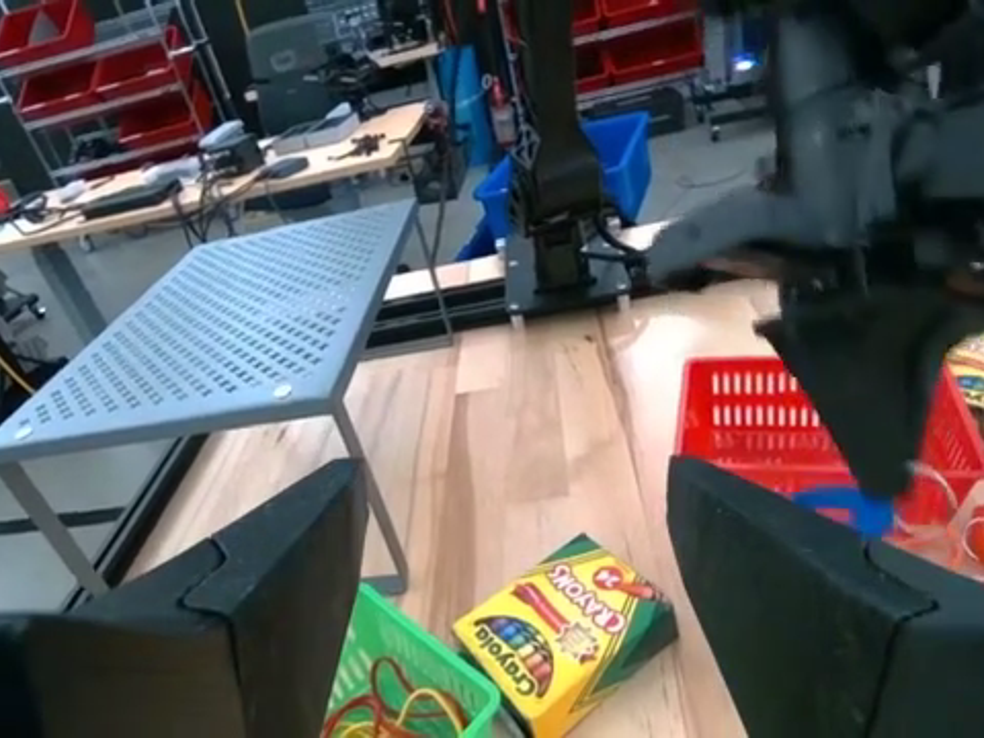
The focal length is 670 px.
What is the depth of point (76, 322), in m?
2.670
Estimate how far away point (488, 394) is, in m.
0.591
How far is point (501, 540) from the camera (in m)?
0.442
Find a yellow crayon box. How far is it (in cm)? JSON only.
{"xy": [562, 636], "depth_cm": 34.0}
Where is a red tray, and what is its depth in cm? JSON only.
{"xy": [749, 421], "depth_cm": 45.8}
